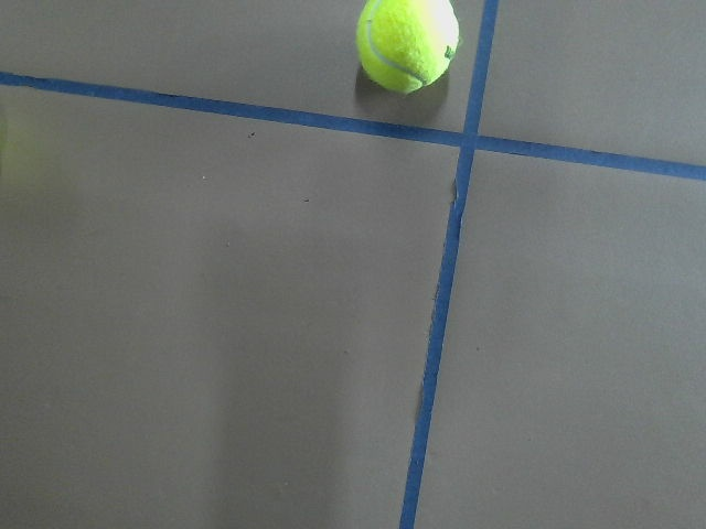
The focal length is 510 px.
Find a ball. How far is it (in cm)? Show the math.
Position in the image: (405, 38)
Opposite edges: (357, 46), (456, 46)
Span in the image = 456 - 357 = 99 px
Actual span ~ 6.3 cm
Depth = focal length * actual span / span in the image = 510 * 6.3 / 99 = 32.5 cm
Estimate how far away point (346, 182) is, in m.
0.38
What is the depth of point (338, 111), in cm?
37.8
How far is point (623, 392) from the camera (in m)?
0.36
